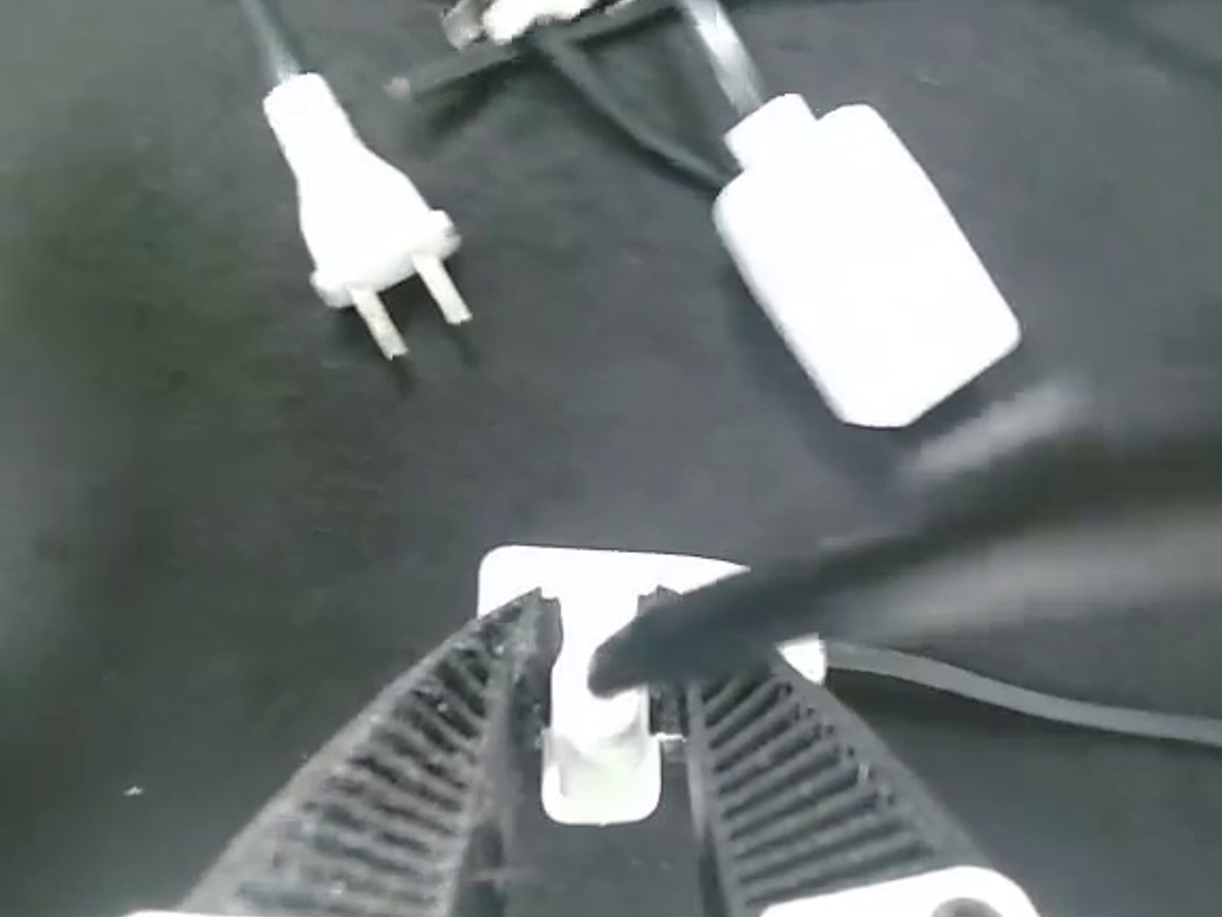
[request] So how far is the loose two-prong plug at pixel (361, 216) from the white outlet socket at pixel (866, 267)? No need to be exact. Spell it out.
[reply] three inches
[request] What does the white outlet socket measure lengthwise? No need to be exact. Spell it out.
[reply] two inches
[request] I'm wondering whether the white outlet socket is less wide than 0.77 inches. (Y/N)
[reply] N
[request] Which lies at the greater depth: the white outlet socket or the small white plug at pixel (596, 743)?
[reply] the white outlet socket
